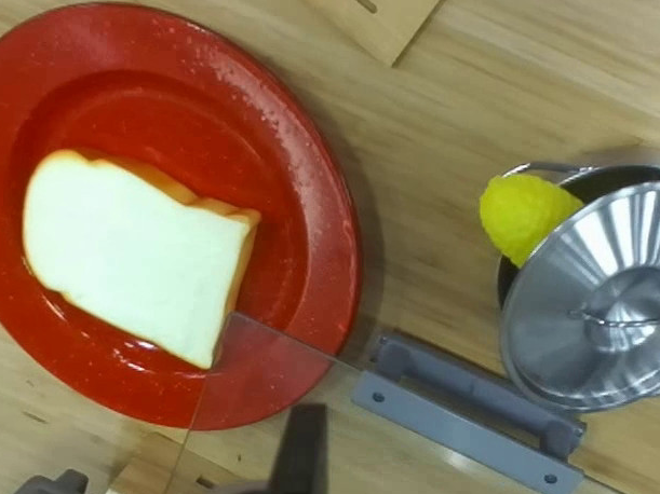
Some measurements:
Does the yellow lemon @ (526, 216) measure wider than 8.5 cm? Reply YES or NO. NO
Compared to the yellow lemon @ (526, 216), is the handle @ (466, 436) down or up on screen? down
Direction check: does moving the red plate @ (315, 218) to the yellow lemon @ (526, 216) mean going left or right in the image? right
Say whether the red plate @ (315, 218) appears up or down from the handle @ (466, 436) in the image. up
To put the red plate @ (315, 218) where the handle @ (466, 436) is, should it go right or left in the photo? right
